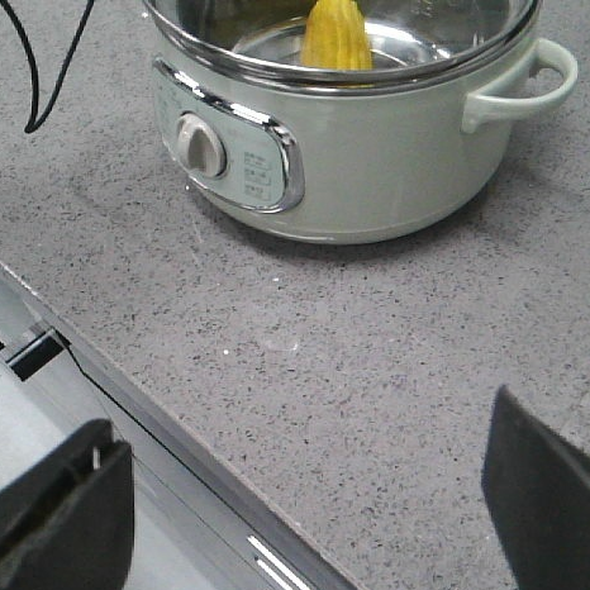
The gripper backs away from the bright yellow corn cob seen at <337, 43> by moving to the left.
In this shot, the vertical image direction of the pot seen at <314, 155> with respect to the bright yellow corn cob seen at <337, 43> is down.
